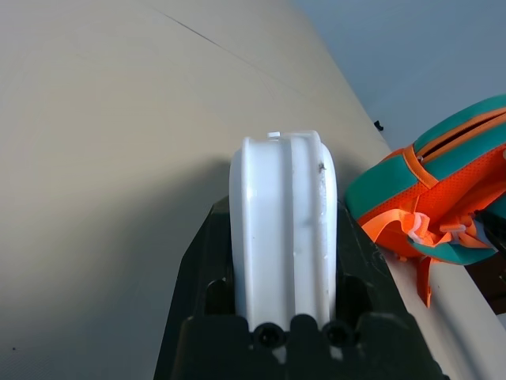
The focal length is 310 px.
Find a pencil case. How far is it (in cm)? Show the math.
Location: (281, 221)
Edge pixels: (231, 231), (336, 231)
Size in the image = 336 - 231 = 105 px
True size ~ 2.8 cm
Depth = focal length * true size / size in the image = 310 * 2.8 / 105 = 8.3 cm
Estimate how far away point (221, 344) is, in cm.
6.1
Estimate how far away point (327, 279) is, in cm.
8.1
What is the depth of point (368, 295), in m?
0.074
